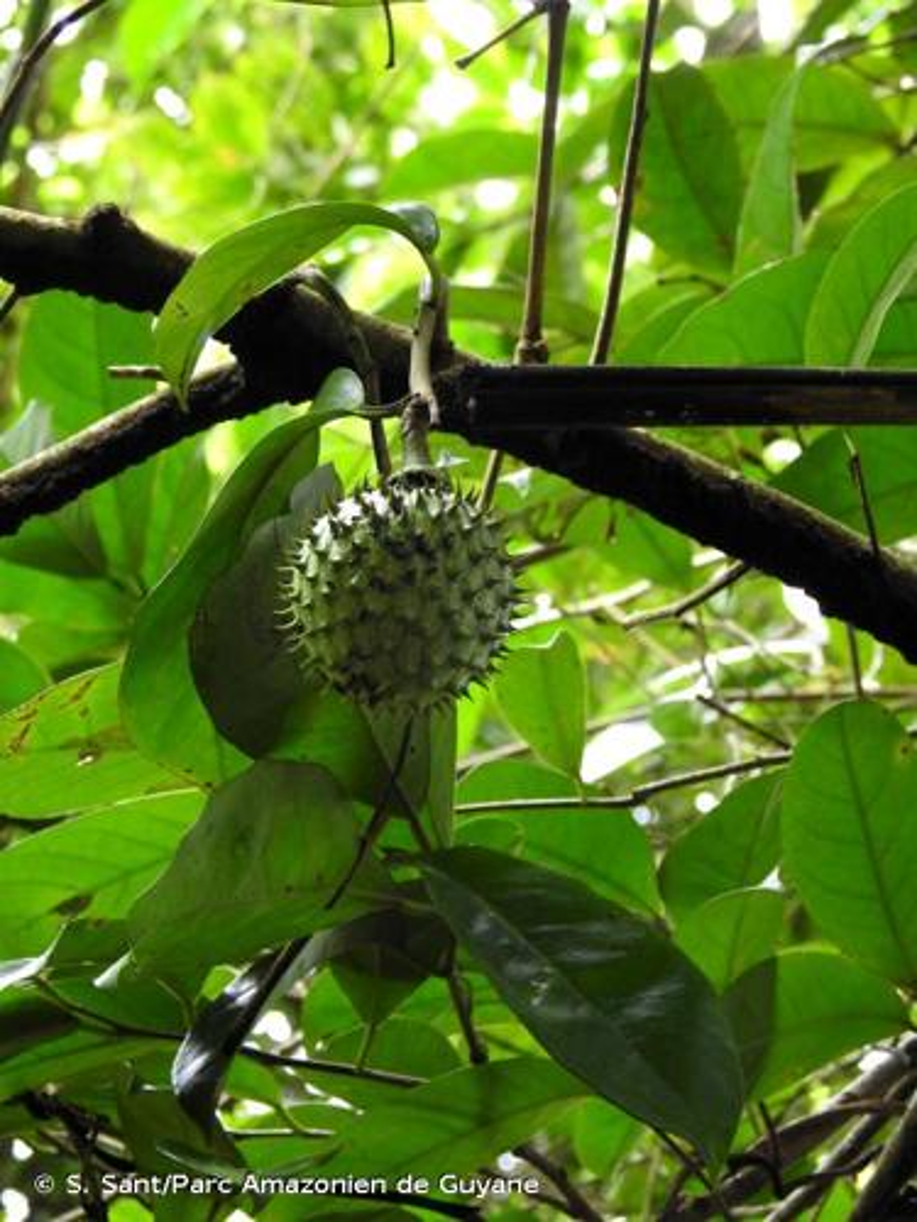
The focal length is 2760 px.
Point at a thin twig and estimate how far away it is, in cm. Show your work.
Location: (632, 795)
Opposite edges: (456, 812), (788, 761)
Size in pixels = sqrt((788 - 456)^2 + (812 - 761)^2) = 336 px
Physical size: about 10.2 cm
Distance = focal length * physical size / size in pixels = 2760 * 10.2 / 336 = 83.8 cm
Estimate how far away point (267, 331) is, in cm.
74.9
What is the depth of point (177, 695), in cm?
70.7
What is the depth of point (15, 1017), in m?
0.73
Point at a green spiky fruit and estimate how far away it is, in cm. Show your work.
Location: (399, 595)
Opposite edges: (324, 683), (478, 509)
Size in pixels = sqrt((478 - 324)^2 + (683 - 509)^2) = 232 px
Physical size: about 5.9 cm
Distance = focal length * physical size / size in pixels = 2760 * 5.9 / 232 = 70.2 cm
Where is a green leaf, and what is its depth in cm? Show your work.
Location: (184, 590)
Opposite edges: (145, 751), (331, 380)
Size in pixels = sqrt((331 - 145)^2 + (751 - 380)^2) = 415 px
Physical size: about 10.5 cm
Distance = focal length * physical size / size in pixels = 2760 * 10.5 / 415 = 69.8 cm
